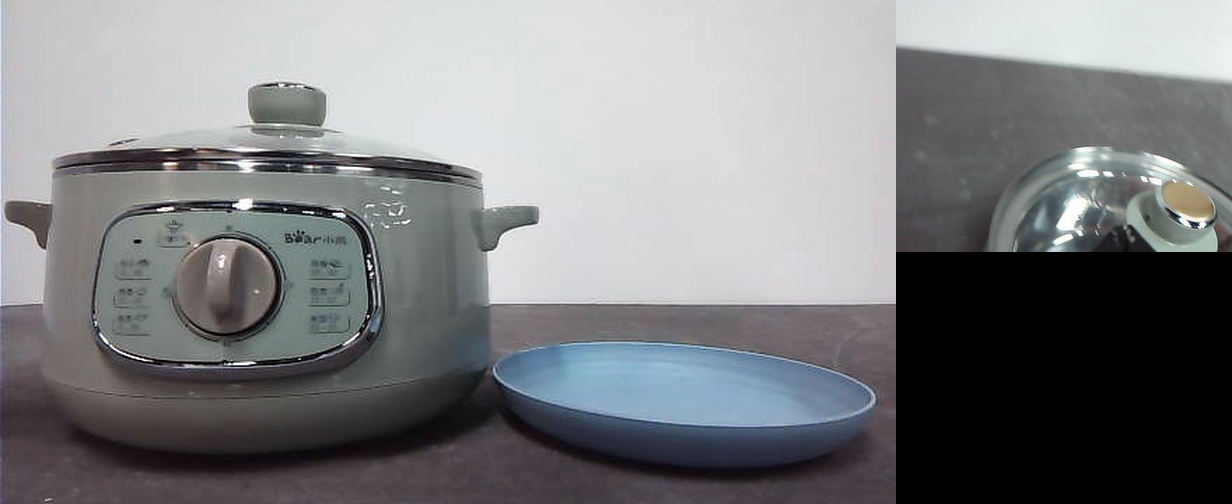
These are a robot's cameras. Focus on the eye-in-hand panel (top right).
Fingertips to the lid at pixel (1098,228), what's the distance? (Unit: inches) about 9in
